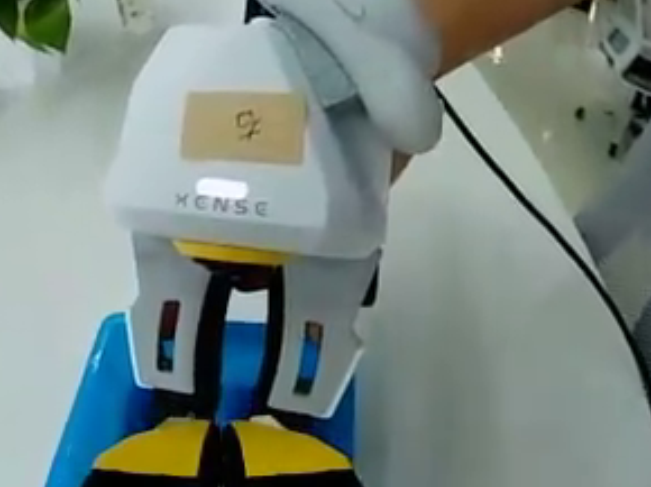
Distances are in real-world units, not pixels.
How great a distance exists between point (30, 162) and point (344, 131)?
1.332 ft

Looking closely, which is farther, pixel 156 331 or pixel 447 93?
pixel 447 93

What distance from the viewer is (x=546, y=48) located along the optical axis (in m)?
2.978

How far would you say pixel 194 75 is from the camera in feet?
0.302

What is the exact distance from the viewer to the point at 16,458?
7.64 inches

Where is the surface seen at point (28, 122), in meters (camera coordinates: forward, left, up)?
(0.443, 0.330, 0.136)

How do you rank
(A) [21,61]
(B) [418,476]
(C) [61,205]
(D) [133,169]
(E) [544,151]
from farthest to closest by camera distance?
(E) [544,151] > (A) [21,61] > (C) [61,205] > (B) [418,476] > (D) [133,169]

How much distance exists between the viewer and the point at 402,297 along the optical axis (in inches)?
12.21

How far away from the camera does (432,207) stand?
380mm

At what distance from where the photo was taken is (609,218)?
0.361 m

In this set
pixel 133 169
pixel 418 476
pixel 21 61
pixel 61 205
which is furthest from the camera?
pixel 21 61

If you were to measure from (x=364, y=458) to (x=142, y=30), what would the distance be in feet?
2.237

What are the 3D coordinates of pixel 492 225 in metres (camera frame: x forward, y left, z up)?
(0.369, -0.137, 0.012)

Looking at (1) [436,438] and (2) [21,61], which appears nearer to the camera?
(1) [436,438]

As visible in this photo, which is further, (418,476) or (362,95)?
(418,476)

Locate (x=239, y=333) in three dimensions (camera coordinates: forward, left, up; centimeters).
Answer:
(22.5, 4.1, -4.4)

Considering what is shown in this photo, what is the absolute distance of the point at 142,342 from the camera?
6.35 inches

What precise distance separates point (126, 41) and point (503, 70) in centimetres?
245.7

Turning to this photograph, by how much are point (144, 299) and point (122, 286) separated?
0.150 meters

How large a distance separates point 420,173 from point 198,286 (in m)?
0.294

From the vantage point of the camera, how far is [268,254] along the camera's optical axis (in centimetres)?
10.2

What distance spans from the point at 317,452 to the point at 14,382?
22.8 cm

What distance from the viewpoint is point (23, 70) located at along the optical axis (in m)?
0.494
